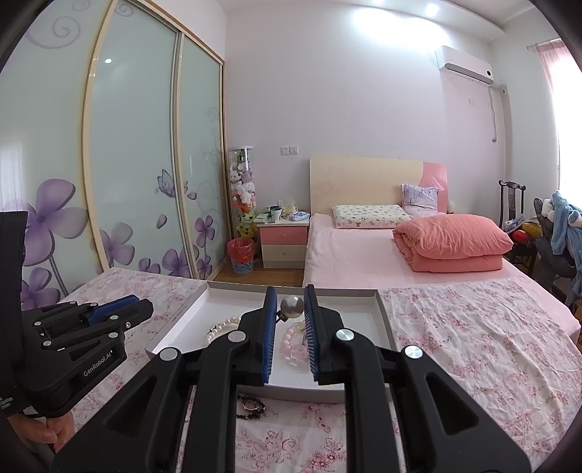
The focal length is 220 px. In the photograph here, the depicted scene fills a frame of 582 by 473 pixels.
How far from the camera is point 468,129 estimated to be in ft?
5.720

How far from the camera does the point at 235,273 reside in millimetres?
2084

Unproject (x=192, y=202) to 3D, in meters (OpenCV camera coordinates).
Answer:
(-0.776, -0.267, 1.665)

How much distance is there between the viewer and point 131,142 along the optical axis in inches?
38.08

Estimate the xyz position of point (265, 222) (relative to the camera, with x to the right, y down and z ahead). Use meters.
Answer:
(-0.226, -0.126, 2.042)

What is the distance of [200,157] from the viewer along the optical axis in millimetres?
1736

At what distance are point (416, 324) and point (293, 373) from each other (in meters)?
0.215

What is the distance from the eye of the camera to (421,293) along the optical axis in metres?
0.392

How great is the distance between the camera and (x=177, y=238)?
1499 millimetres

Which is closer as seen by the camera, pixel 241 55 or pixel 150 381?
pixel 150 381

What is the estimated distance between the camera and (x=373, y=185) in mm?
2048

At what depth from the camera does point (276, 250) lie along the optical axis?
6.806 feet

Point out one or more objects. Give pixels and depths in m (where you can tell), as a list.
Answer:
- similar grey pearl (293, 306): 0.118 m
- tray (349, 312): 0.359 m
- pink bracelet (291, 345)

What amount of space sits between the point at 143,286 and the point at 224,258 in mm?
1848

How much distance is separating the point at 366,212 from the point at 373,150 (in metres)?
0.690

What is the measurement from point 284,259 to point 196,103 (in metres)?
1.631

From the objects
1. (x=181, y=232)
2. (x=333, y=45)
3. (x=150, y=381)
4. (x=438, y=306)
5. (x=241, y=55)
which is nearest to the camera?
(x=150, y=381)

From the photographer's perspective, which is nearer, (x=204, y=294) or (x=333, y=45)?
(x=204, y=294)
